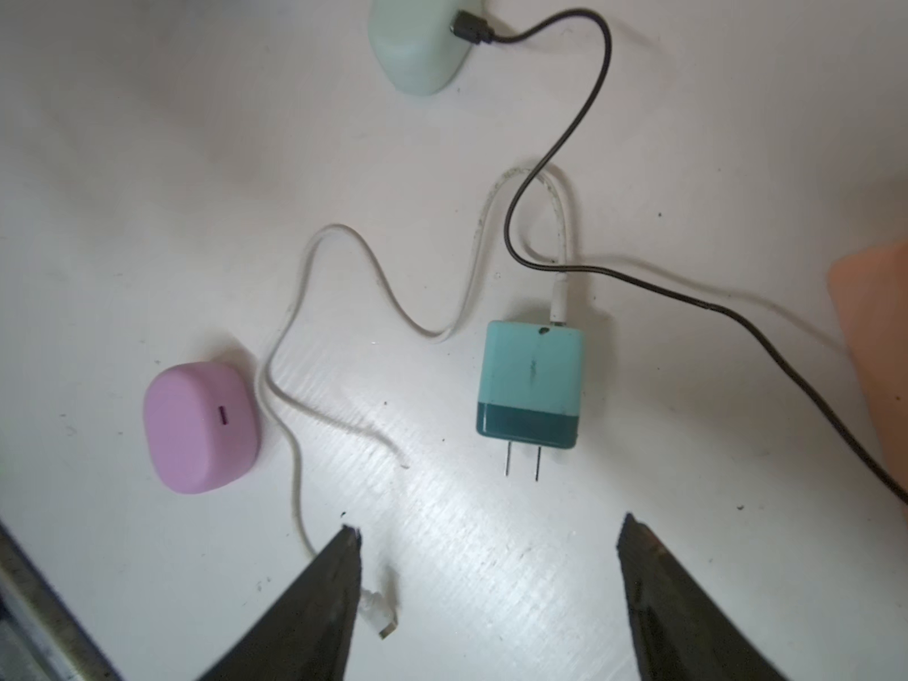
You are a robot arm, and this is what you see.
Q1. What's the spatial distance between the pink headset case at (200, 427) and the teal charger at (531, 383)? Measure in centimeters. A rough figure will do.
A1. I'd say 16 cm.

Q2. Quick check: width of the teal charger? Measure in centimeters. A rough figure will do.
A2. Probably around 4 cm.

